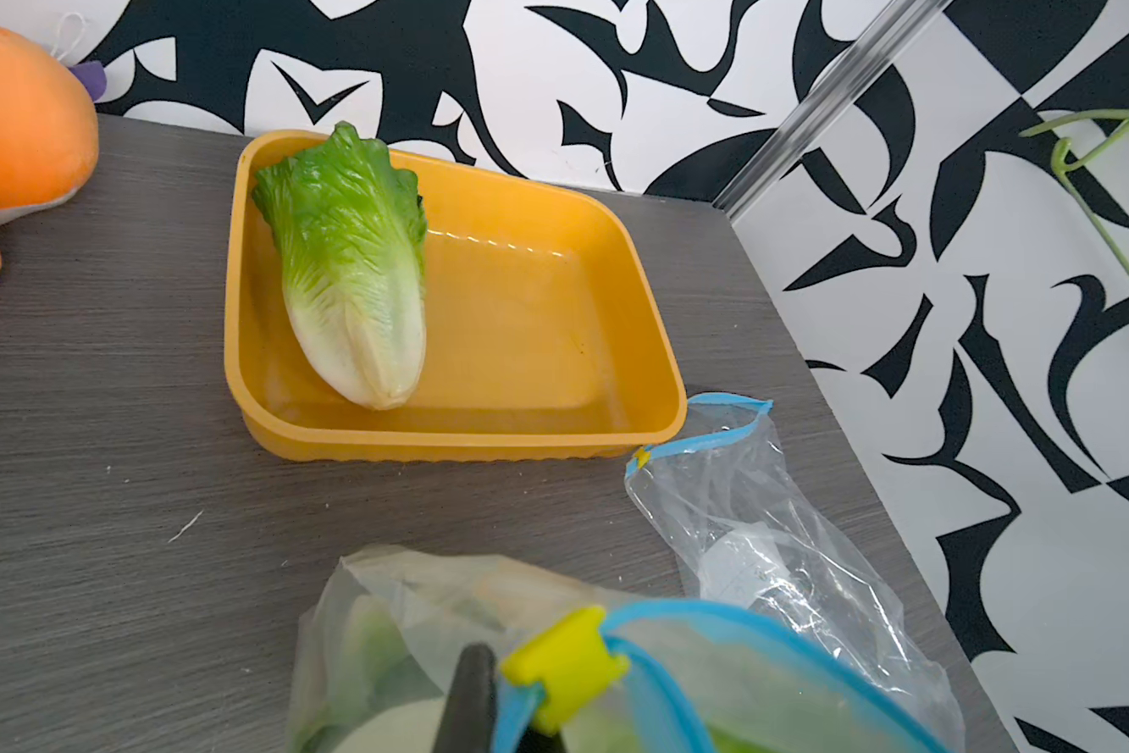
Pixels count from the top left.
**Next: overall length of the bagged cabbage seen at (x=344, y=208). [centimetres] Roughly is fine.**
17cm

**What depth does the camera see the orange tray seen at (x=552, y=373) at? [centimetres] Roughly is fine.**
51cm

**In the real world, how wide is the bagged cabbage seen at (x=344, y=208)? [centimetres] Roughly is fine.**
10cm

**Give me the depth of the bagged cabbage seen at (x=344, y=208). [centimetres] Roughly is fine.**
36cm

